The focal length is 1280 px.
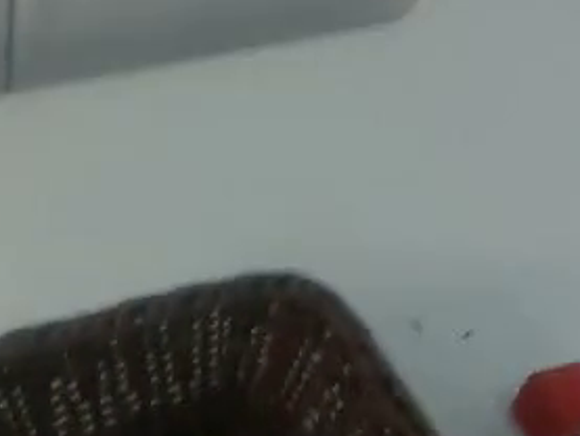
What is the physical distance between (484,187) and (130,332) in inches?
11.09

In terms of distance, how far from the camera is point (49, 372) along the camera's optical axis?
0.515 m

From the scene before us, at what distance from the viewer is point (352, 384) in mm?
538

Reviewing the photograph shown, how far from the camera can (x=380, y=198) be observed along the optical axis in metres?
0.716

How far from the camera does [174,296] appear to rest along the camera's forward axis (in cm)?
54.2

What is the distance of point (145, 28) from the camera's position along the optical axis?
2.565 feet

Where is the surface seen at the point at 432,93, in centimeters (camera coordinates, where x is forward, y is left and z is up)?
(79.2, -8.5, 7.5)

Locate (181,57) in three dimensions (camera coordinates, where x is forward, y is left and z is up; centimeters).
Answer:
(81.5, 6.9, 10.1)

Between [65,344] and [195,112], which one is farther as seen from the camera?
[195,112]

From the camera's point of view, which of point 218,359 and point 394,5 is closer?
point 218,359

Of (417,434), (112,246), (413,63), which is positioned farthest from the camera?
(413,63)

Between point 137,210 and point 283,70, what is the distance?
0.515 ft

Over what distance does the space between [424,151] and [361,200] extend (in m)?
0.062

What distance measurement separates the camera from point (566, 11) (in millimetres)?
885

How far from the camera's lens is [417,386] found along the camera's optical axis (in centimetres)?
62.3

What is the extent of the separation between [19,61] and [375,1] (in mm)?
254

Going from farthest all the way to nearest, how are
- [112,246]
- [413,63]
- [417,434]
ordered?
[413,63] → [112,246] → [417,434]

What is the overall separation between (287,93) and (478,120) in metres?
0.116

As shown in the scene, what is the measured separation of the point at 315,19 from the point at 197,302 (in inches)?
14.19

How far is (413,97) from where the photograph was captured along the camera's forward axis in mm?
787

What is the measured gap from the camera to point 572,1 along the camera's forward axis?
895 mm

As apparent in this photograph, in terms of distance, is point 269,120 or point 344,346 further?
point 269,120

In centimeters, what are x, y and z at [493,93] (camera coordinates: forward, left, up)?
(80.4, -12.3, 7.5)
